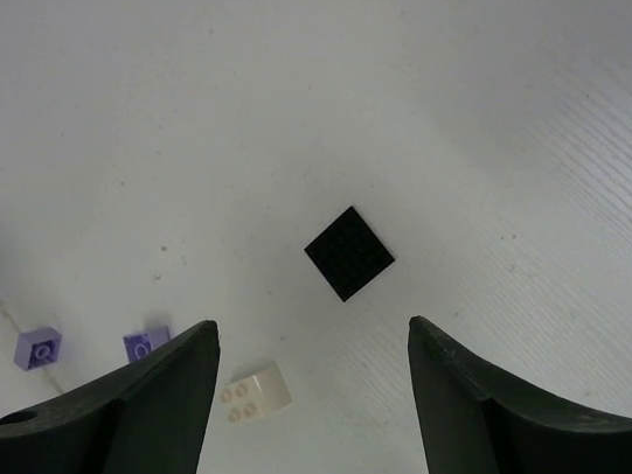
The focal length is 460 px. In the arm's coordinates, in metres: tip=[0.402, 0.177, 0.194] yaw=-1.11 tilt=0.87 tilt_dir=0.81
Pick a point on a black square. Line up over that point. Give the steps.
Black square: pixel (348, 255)
Spot straight below the gripper: (418, 283)
Offset right in the image ≈ -0.048 m
Offset up in the image ≈ 0.018 m
Image right, in the arm's axes = (cos(yaw), sin(yaw)) = (cos(-1.11), sin(-1.11)) = (0.445, -0.896)
Image up, in the arm's axes = (-sin(yaw), cos(yaw)) = (0.896, 0.445)
Move = offset right × image right + offset up × image up = -0.048 × (0.445, -0.896) + 0.018 × (0.896, 0.445) = (-0.005, 0.051) m
Goal = tip + move = (0.402, 0.177) + (-0.005, 0.051) = (0.397, 0.228) m
Length of the move = √((-0.005)² + 0.051²) = 0.051 m
Already lined up (within 0.02 m)? 0.051 ≥ 0.02, so no
